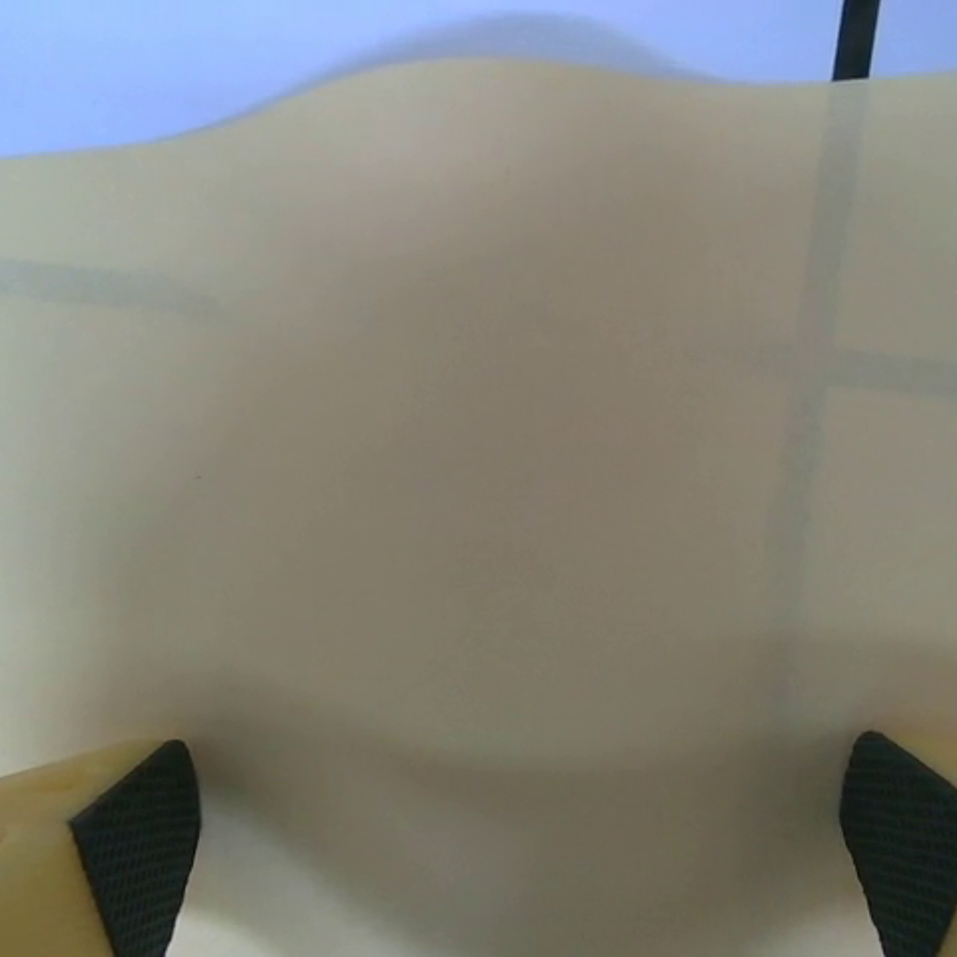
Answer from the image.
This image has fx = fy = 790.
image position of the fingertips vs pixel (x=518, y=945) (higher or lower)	higher
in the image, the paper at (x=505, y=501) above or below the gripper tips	above
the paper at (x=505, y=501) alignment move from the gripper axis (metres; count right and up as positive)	[-0.002, 0.031]
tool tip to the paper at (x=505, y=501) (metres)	0.033
